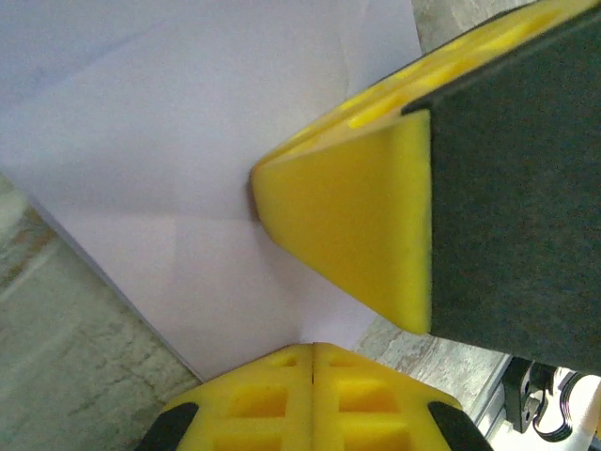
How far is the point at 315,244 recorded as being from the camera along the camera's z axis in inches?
2.59

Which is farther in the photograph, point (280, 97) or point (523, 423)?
point (523, 423)

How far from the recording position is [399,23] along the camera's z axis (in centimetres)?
9.7

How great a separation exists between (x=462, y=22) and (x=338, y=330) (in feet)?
0.34

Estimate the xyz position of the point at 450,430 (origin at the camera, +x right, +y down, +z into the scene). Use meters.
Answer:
(0.022, 0.031, 0.055)

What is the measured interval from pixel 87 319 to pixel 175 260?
0.68 inches

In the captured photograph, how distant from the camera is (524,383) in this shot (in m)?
0.23

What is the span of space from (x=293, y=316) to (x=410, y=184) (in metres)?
0.06

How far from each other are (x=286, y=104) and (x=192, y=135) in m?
0.02

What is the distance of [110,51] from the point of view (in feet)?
0.18

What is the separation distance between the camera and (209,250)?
0.245ft

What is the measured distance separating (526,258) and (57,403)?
0.254 feet

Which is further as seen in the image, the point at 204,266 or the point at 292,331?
the point at 292,331

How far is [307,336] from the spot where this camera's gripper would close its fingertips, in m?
0.009

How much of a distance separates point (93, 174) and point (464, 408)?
20.9 cm

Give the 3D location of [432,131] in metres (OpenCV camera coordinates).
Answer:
(0.016, -0.012, 0.045)

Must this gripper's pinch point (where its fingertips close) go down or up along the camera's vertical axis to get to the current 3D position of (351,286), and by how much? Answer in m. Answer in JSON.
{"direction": "up", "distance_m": 0.025}

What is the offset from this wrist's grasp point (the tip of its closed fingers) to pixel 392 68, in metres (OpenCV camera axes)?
(0.022, -0.078, 0.006)

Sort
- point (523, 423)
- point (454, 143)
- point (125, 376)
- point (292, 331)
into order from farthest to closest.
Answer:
point (523, 423) > point (292, 331) > point (125, 376) > point (454, 143)

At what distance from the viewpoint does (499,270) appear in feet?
0.17

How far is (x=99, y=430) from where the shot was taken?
68 millimetres

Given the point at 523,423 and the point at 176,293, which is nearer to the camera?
the point at 176,293

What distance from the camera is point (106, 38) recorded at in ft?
0.18

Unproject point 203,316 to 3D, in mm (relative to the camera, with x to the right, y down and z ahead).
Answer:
(-21, 19, 77)

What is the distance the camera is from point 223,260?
77 mm

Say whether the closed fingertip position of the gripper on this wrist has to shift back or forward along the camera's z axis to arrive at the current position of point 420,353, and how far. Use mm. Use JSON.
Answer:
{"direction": "forward", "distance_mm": 53}

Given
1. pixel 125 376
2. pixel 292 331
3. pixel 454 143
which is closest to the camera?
pixel 454 143
